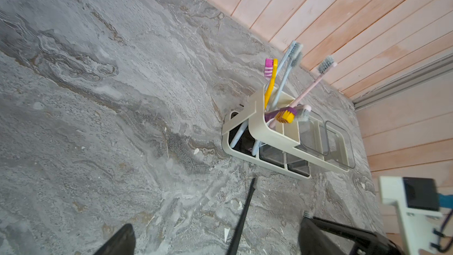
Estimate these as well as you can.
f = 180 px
**Report fingertip-to-yellow brush at (271, 87) range. Reply in plain English.**
From the fingertips, the distance to the yellow brush at (271, 87) comes to 0.198 m.

